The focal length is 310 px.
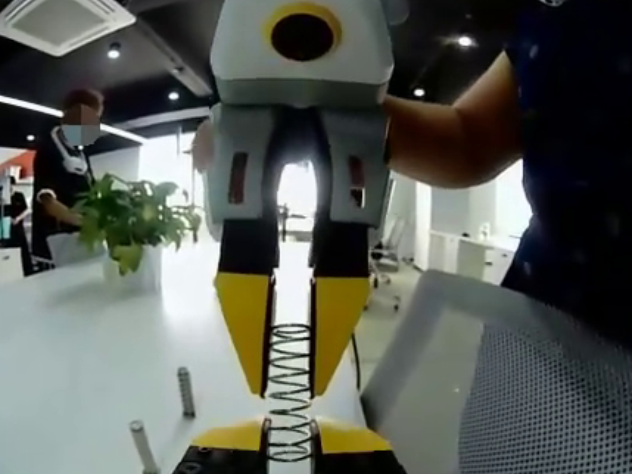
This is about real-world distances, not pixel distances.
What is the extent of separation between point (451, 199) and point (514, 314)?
459.6 centimetres

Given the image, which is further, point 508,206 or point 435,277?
point 508,206

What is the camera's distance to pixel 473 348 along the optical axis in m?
0.24

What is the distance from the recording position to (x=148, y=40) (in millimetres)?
2646

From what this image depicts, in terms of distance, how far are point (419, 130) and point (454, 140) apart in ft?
0.16

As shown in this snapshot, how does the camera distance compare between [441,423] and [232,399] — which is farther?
[232,399]

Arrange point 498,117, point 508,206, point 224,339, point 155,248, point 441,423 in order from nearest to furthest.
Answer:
point 441,423 → point 498,117 → point 224,339 → point 155,248 → point 508,206

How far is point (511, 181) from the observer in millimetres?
3711

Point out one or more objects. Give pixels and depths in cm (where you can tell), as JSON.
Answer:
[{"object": "spring", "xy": [292, 392]}, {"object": "potted plant", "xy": [134, 218], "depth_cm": 69.3}, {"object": "standing person", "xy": [68, 174]}]

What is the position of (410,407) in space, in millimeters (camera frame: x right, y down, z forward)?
(98, 167, 269)

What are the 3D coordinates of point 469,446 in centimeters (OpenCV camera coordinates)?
(12.5, 15.9, 18.2)

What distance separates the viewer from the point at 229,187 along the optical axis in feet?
0.41

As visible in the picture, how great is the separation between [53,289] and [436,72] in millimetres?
4614

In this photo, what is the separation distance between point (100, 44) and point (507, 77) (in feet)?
13.11

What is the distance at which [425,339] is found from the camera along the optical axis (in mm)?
300

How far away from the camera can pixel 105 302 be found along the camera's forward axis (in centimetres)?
64.9

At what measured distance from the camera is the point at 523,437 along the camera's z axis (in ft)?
0.47

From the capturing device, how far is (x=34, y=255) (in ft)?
3.39
